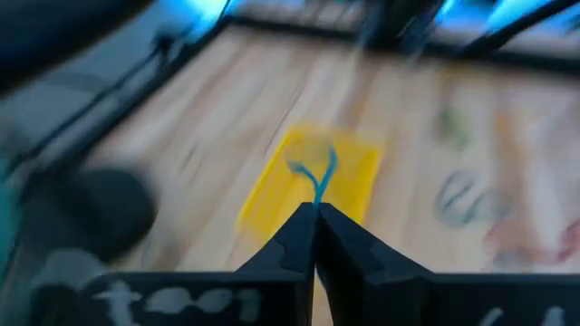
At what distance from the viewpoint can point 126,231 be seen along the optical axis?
12.19 inches

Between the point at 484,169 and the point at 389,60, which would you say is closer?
the point at 484,169

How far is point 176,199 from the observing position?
0.368m

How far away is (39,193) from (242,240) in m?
0.252

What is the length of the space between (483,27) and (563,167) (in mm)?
296

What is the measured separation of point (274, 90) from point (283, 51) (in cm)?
13.2

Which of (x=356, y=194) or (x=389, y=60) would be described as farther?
(x=389, y=60)

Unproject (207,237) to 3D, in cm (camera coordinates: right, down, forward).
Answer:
(-9.6, 8.1, 33.2)

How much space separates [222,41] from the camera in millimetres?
631

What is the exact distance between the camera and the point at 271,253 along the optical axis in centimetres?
6.9

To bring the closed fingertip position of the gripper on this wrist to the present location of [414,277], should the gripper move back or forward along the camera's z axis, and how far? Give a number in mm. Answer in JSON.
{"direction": "back", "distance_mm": 66}

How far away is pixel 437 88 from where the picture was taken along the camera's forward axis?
494 millimetres

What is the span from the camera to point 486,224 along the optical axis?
328 millimetres

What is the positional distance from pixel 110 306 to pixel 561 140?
1.788 ft

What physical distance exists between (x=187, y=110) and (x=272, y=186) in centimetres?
21.8

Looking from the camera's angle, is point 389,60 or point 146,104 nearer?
point 146,104

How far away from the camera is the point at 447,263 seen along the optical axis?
0.301m

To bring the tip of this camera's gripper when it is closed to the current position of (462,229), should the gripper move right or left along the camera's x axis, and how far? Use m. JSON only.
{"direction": "right", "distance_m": 0.180}

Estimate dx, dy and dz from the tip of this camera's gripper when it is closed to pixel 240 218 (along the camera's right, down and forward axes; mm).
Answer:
(-71, 43, 237)

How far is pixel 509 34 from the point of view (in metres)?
0.489

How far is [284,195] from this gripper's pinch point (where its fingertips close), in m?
0.253

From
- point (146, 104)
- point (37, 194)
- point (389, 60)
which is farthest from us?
point (389, 60)

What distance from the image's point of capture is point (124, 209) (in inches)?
12.90

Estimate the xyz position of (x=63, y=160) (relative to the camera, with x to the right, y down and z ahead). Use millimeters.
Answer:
(-313, -8, 398)

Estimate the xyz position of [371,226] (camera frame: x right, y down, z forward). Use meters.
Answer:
(0.090, 0.069, 0.333)

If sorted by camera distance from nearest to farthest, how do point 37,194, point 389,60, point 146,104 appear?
point 37,194
point 146,104
point 389,60

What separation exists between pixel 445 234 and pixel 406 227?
4.2 centimetres
